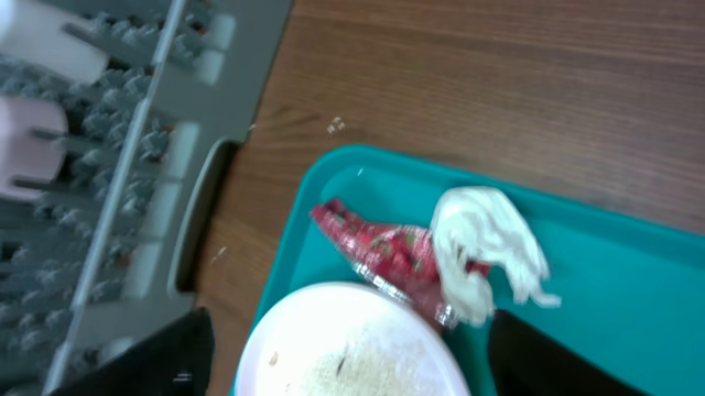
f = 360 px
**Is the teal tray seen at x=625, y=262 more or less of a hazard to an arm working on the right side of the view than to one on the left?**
more

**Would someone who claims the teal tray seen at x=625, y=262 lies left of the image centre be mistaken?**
yes

